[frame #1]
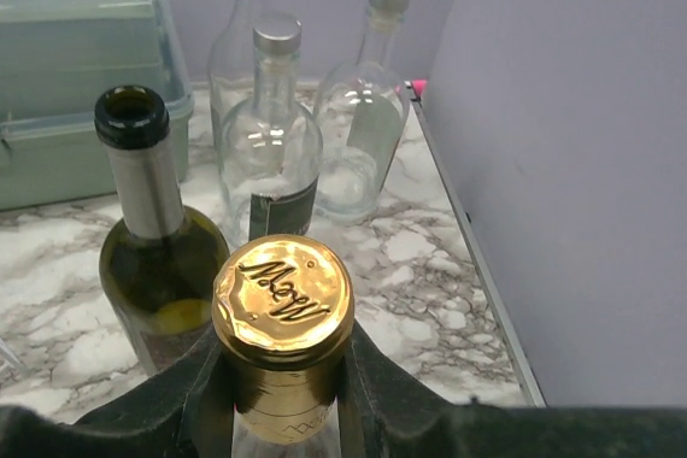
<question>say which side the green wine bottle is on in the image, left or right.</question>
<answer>left</answer>
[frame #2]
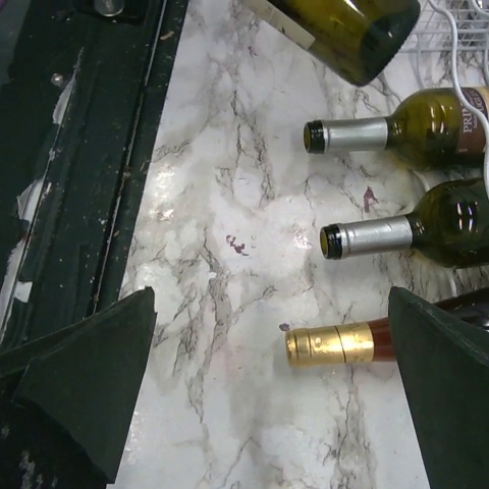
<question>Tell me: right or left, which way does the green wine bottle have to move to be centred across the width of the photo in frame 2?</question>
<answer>left</answer>
